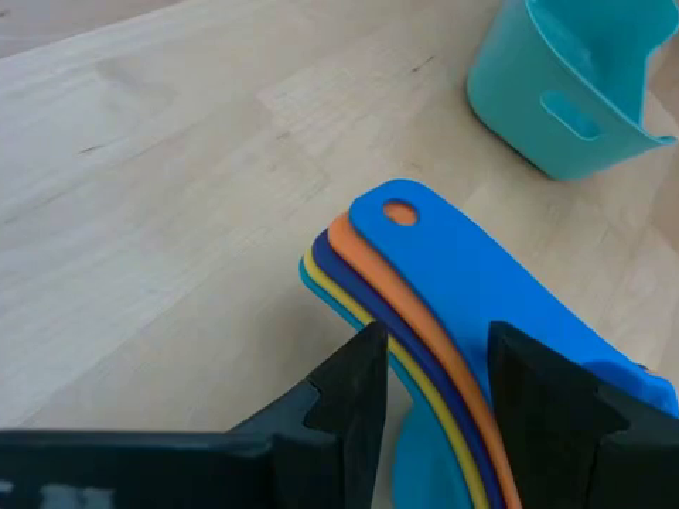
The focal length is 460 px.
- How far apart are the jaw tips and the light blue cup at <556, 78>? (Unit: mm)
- 147 millimetres
